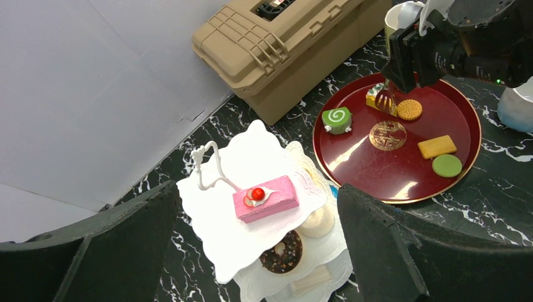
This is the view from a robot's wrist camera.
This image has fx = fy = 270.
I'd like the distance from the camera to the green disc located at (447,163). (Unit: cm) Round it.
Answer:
48 cm
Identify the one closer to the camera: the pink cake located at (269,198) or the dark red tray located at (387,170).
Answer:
The pink cake
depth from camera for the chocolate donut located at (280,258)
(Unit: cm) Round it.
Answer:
37 cm
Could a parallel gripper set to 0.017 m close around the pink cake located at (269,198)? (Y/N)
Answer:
N
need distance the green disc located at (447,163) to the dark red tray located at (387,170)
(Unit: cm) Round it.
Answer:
10 cm
